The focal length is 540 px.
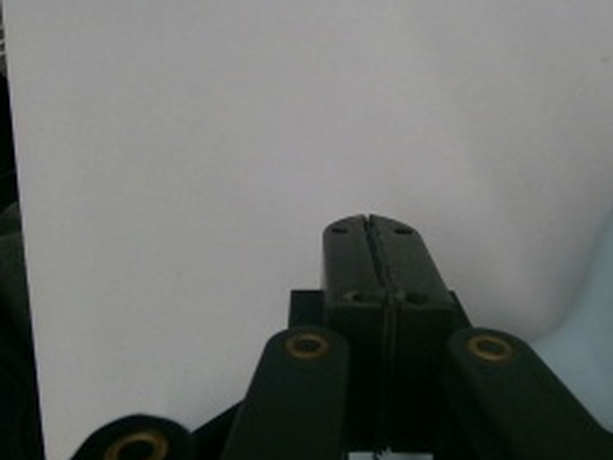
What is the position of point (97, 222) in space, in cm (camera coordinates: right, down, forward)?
(-6.2, -0.2, 15.8)

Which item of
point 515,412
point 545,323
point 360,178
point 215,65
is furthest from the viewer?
point 215,65

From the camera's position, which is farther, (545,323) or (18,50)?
(18,50)

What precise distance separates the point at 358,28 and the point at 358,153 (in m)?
0.042

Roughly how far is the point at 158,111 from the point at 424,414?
0.412 ft

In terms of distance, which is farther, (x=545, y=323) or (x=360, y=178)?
(x=360, y=178)

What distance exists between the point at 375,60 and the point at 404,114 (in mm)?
20

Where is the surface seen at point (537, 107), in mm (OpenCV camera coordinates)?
(62, -33, 141)

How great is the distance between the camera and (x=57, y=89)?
17.7cm

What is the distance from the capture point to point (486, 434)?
2.29 inches

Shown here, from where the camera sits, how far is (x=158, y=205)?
15.6cm

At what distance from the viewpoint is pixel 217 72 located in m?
0.166

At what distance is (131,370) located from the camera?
5.60 inches

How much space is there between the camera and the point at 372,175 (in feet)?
0.475

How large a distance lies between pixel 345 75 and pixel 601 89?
69 mm

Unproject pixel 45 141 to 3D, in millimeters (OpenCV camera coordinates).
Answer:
(-84, -28, 171)

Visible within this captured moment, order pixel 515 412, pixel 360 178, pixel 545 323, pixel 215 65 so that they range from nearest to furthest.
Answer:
pixel 515 412 → pixel 545 323 → pixel 360 178 → pixel 215 65

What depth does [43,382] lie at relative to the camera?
0.146 m

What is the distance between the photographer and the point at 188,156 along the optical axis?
6.24 inches

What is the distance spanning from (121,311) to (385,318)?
9.6cm

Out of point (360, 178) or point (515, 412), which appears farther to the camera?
point (360, 178)

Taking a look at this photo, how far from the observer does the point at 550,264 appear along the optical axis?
12.8 centimetres
